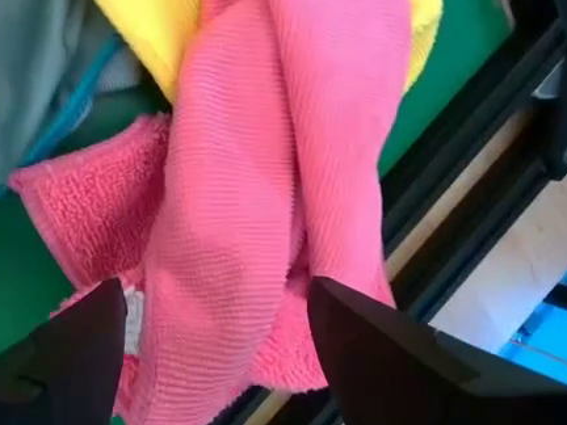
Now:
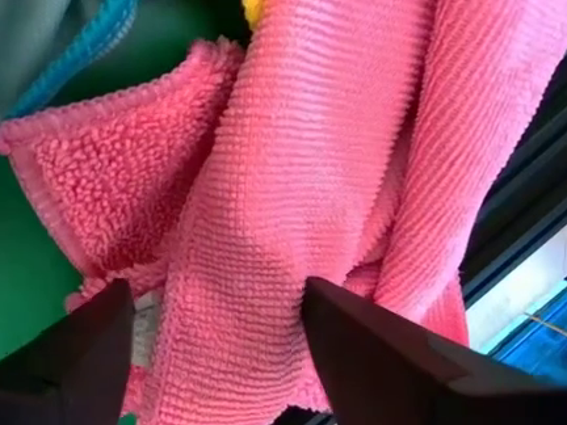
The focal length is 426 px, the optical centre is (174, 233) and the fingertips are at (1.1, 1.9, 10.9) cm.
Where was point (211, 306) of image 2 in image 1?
[182, 295]
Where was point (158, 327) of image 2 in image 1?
[143, 317]
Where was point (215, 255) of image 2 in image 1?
[181, 254]
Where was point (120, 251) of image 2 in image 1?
[102, 267]
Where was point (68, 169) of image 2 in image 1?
[59, 199]
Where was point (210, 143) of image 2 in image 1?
[160, 179]
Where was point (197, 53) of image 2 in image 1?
[139, 120]
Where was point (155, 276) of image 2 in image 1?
[135, 277]
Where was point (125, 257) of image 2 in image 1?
[107, 272]
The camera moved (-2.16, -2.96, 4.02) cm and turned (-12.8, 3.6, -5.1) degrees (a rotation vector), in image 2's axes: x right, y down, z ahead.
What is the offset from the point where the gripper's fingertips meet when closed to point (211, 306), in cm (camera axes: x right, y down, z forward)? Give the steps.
Same point in image 1: (182, 295)
Lens distortion: small
Corrected for the turn = (182, 295) rotated by (12.8, -3.6, 5.1) degrees = (154, 199)
Shift in y = 199 − 306 = -107 px
Pixels from centre = 199 − 233 = -34 px
Depth = (focal length × move down − pixels from centre × move ahead) ÷ shift = (426 × (-2.96) − (-34) × 4.02) ÷ (-107) = (-1260.96 − (-136.68)) ÷ (-107) = -1124.28 ÷ (-107) = 10.5 cm
Right of the camera = (x − centre x) × depth ÷ focal length = (211 − 174) × 10.5 ÷ 426 = 0.9 cm
Down from the camera = (y − centre y) × depth ÷ focal length = (306 − 233) × 10.5 ÷ 426 = 1.8 cm
Offset = (right, down, depth) − fingertips = (0.9, 1.8, 10.5) − (1.1, 1.9, 10.9) = (-0.2, -0.1, -0.4) cm
Would the fingertips close on that exact spot? yes
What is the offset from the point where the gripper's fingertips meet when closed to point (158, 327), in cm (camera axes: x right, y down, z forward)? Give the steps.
Same point in image 1: (143, 317)
Lens distortion: small
Corrected for the turn = (143, 317) rotated by (12.8, -3.6, 5.1) degrees = (114, 217)
Shift in y = 217 − 327 = -110 px
Pixels from centre = 217 − 233 = -16 px
Depth = (focal length × move down − pixels from centre × move ahead) ÷ shift = (426 × (-2.96) − (-16) × 4.02) ÷ (-110) = (-1260.96 − (-64.32)) ÷ (-110) = -1196.64 ÷ (-110) = 10.9 cm
Right of the camera = (x − centre x) × depth ÷ focal length = (158 − 174) × 10.9 ÷ 426 = -0.4 cm
Down from the camera = (y − centre y) × depth ÷ focal length = (327 − 233) × 10.9 ÷ 426 = 2.4 cm
Offset = (right, down, depth) − fingertips = (-0.4, 2.4, 10.9) − (1.1, 1.9, 10.9) = (-1.5, 0.5, 0.0) cm
Would the fingertips close on that exact spot? yes
